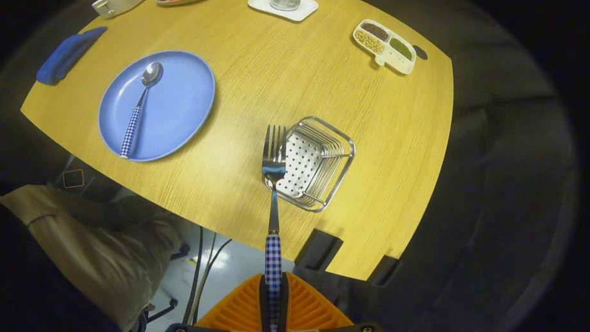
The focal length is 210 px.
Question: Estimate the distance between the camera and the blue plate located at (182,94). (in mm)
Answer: 274

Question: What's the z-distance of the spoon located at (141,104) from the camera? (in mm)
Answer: 244

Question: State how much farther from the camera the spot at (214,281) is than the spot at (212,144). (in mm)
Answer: 644

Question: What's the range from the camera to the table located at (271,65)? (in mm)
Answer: 317

